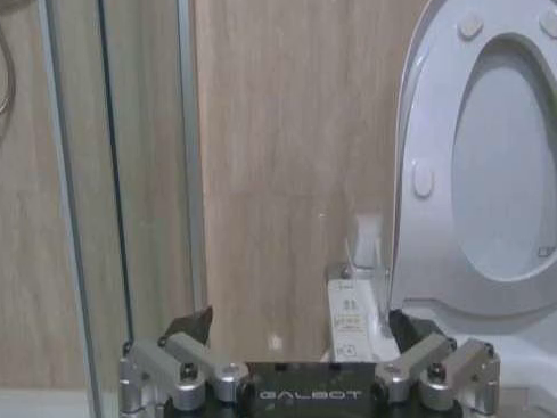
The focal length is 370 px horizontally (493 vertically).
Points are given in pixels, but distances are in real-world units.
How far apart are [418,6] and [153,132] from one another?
2.132ft

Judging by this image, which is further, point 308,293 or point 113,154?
point 308,293

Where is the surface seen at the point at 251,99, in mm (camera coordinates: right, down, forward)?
(-68, -204, 922)

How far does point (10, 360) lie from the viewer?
3.604 ft

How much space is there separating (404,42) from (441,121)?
346 mm

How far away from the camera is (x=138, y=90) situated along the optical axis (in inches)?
29.06

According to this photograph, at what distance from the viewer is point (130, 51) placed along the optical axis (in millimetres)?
693

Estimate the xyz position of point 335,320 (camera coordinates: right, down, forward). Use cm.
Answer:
(10.5, 15.5, 68.4)

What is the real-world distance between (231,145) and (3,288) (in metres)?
0.73

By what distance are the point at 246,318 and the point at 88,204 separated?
21.53 inches

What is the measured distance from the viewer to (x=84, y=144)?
0.60m

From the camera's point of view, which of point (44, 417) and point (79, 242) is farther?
point (44, 417)

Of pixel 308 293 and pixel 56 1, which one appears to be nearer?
pixel 56 1

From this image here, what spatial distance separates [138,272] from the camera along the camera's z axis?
698 mm

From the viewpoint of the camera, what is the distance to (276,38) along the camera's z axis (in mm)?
883

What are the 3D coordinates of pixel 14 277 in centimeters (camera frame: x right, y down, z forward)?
(-74.9, 14.5, 106.2)

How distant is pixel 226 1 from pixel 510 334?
0.80m

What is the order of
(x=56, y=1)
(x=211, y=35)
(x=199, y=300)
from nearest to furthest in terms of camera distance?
1. (x=56, y=1)
2. (x=211, y=35)
3. (x=199, y=300)

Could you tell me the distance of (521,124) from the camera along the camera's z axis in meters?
0.62

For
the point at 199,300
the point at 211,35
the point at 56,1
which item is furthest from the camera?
the point at 199,300

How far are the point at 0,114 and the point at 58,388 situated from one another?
0.60 metres

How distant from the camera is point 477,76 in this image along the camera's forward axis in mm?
617

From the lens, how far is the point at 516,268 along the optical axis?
2.185ft
